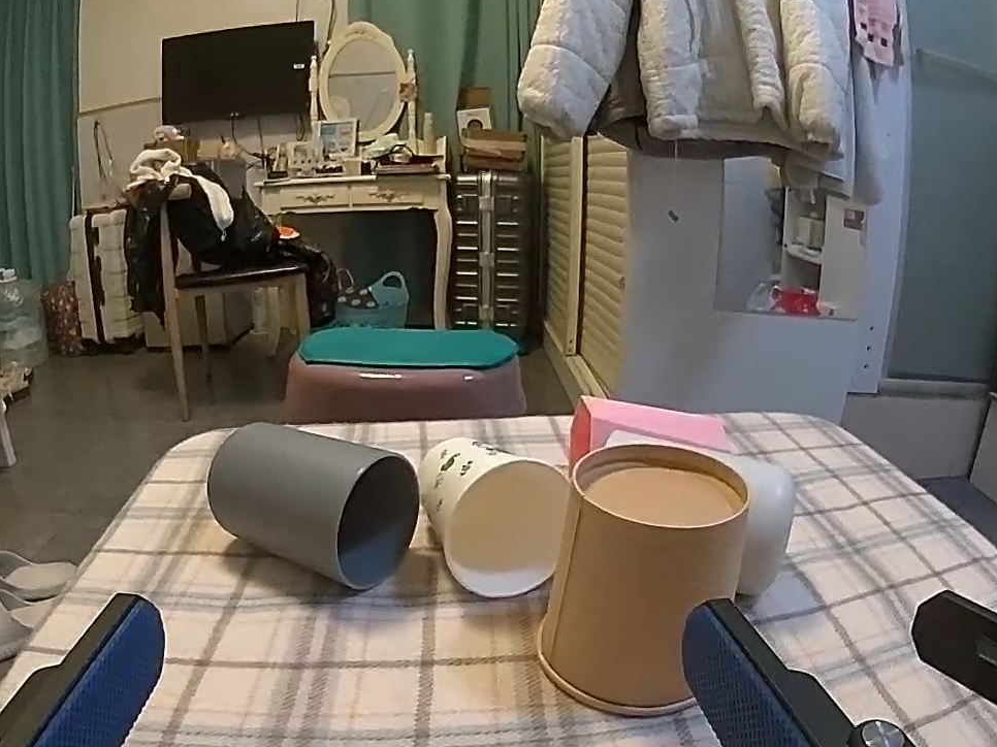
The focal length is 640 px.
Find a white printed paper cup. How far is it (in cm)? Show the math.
Location: (492, 516)
Edges: (473, 595), (498, 450)
Span in pixels = √((498 - 473)² + (595 - 450)²) = 147 px
True span ≈ 7.3 cm
Distance = focal length × true span / span in pixels = 640 × 7.3 / 147 = 31.8 cm
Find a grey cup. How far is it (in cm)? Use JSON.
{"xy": [312, 516], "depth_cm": 29.4}
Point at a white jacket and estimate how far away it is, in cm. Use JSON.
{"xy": [694, 4], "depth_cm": 86.2}
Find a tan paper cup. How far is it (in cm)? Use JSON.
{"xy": [647, 583], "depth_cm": 21.2}
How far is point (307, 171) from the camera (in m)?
2.40
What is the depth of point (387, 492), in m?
0.34
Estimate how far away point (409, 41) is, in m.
2.41
